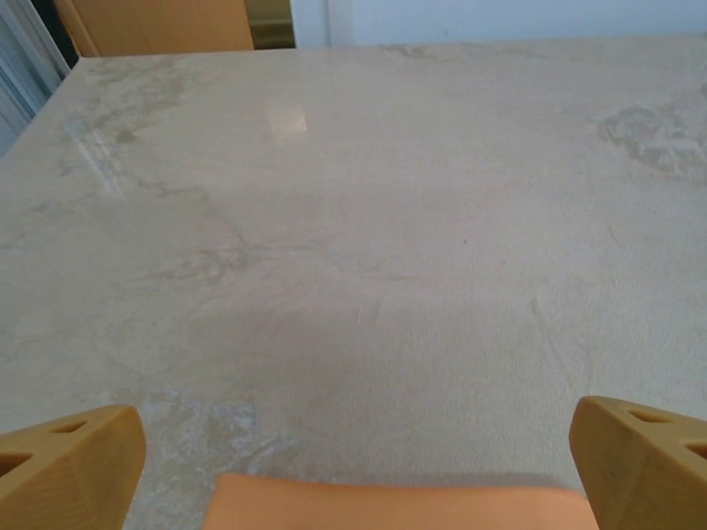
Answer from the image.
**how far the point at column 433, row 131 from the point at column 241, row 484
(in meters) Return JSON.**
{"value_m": 0.261}

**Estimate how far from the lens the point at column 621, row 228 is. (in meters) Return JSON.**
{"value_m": 0.255}

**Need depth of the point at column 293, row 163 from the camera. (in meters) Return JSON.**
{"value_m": 0.306}

